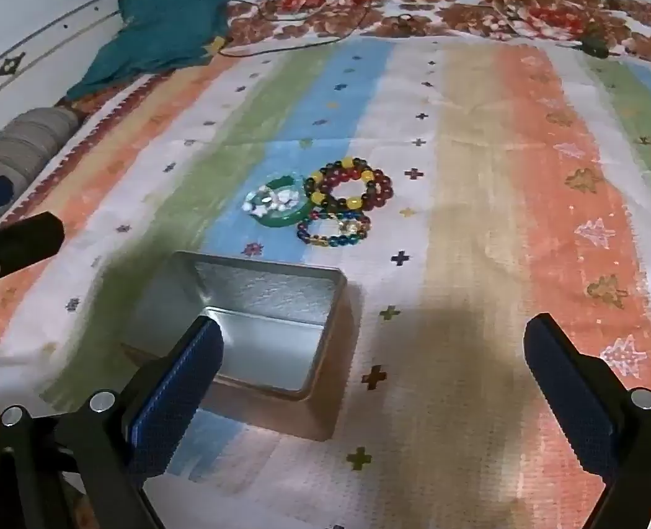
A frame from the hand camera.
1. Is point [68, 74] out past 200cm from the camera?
no
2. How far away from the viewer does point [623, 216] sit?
About 29.3cm.
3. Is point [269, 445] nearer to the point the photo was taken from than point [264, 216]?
yes
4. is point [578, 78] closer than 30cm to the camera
no
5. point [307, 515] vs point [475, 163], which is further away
The farther one is point [475, 163].
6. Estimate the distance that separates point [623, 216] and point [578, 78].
It's about 35.3cm.
